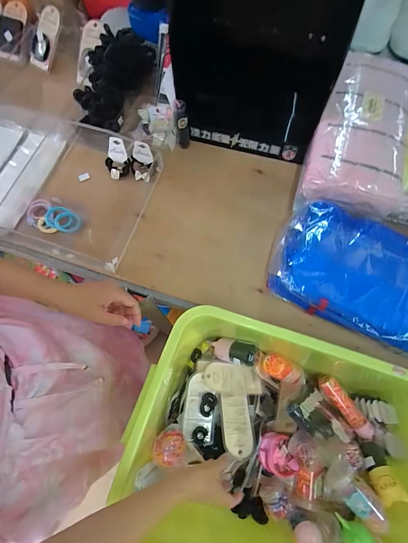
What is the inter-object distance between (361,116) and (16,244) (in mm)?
737

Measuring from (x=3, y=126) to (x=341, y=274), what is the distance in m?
0.85

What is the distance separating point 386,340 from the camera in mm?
432

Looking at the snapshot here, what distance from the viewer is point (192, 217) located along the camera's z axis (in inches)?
24.44

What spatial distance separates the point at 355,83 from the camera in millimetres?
541

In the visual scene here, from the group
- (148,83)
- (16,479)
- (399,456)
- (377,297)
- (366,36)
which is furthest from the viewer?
(148,83)

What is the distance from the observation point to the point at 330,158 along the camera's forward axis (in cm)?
48.5

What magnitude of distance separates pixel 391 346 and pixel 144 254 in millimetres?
488

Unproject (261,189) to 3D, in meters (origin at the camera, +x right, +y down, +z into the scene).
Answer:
(0.133, -0.187, 0.624)

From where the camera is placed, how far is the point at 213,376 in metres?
0.57

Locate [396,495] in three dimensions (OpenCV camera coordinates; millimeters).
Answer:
(364, 424, 460)

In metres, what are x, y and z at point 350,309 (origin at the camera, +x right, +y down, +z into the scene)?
(0.252, 0.067, 0.443)

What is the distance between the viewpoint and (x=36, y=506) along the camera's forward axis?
32.1cm

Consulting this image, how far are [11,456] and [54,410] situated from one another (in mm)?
77

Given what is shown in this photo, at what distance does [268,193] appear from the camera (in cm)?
61.9

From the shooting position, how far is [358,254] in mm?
472

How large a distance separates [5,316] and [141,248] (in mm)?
273

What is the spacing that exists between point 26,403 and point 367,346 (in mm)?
547

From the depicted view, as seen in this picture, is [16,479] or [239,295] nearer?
[16,479]

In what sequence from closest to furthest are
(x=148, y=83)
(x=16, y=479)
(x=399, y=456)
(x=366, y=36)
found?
(x=16, y=479) < (x=399, y=456) < (x=366, y=36) < (x=148, y=83)

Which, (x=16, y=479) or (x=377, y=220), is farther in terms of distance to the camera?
(x=377, y=220)

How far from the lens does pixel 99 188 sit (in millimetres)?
629

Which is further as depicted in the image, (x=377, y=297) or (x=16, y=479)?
(x=377, y=297)
